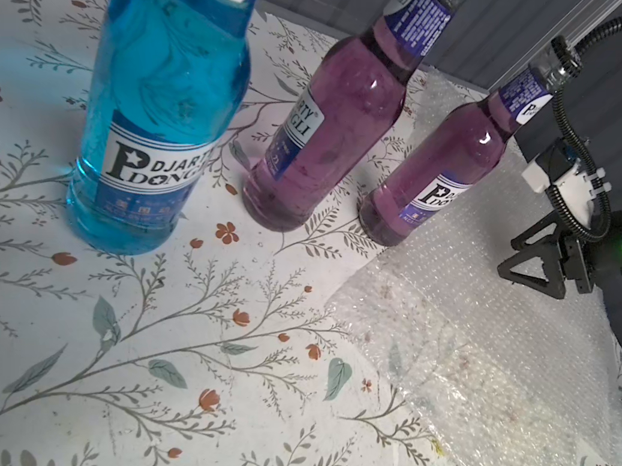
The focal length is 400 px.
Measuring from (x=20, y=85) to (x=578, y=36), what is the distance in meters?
0.80

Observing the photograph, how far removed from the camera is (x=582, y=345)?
0.50 m

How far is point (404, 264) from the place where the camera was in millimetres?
385

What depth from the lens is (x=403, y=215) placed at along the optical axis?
13.79 inches

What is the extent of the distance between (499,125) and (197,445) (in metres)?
0.28

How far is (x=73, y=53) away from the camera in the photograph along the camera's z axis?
1.057 ft

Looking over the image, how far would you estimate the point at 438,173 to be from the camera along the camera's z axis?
31.1 cm

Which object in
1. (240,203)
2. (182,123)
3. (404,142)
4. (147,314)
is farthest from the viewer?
(404,142)

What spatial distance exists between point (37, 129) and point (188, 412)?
17.8 cm

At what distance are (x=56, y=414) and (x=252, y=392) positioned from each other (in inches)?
3.70

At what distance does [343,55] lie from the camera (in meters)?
0.23

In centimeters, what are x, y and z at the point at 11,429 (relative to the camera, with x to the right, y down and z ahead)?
(-12.8, 8.3, 20.6)

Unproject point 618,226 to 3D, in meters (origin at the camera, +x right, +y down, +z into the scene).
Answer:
(0.303, -0.008, 0.345)

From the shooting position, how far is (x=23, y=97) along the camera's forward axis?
11.38 inches

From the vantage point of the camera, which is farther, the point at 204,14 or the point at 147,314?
the point at 147,314

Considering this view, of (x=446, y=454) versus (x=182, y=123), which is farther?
(x=446, y=454)

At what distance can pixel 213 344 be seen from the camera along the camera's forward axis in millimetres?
265

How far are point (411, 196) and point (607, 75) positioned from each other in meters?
0.58

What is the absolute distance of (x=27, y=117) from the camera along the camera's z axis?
28.4cm

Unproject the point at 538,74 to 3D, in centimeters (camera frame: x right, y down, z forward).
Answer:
(15.1, -9.9, 25.2)

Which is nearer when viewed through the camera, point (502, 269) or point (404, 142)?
point (502, 269)

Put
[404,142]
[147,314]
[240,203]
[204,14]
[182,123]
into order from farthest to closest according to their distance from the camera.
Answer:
[404,142]
[240,203]
[147,314]
[182,123]
[204,14]

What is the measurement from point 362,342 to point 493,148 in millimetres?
175
